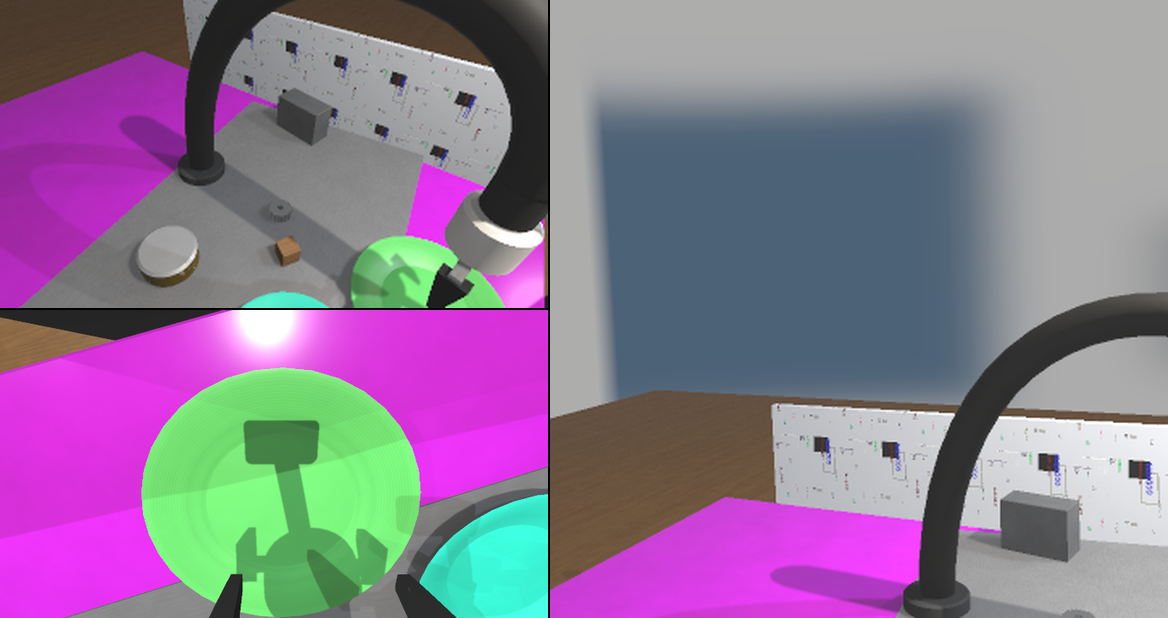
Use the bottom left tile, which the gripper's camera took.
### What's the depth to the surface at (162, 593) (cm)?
~24.4 centimetres

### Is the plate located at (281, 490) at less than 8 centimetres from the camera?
Nope

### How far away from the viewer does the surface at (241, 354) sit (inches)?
~7.0 inches

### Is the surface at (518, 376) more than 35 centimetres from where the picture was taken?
Nope

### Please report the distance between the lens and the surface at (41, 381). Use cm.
~18.3 centimetres

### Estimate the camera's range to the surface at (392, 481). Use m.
~0.194 metres

